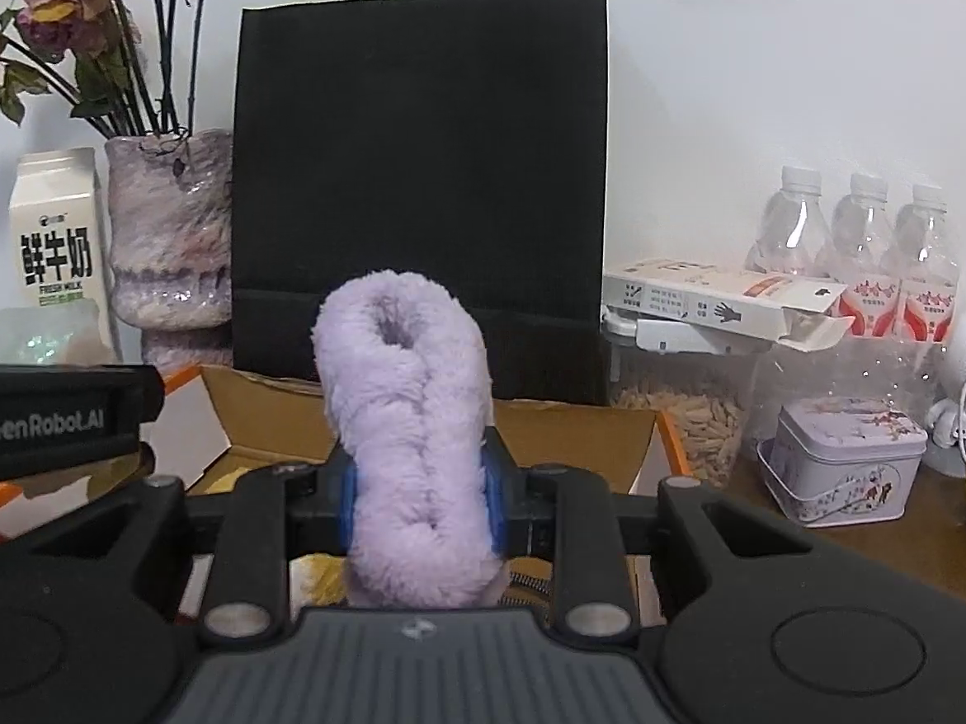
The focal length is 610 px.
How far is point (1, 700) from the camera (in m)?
0.04
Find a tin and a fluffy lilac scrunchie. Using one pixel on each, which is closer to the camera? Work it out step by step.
Tin: pixel (847, 467), depth ≈ 31.5 cm
Fluffy lilac scrunchie: pixel (410, 434), depth ≈ 11.8 cm
Depths: 11.8 < 31.5
Answer: fluffy lilac scrunchie
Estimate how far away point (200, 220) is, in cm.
42.9
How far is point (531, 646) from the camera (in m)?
0.05
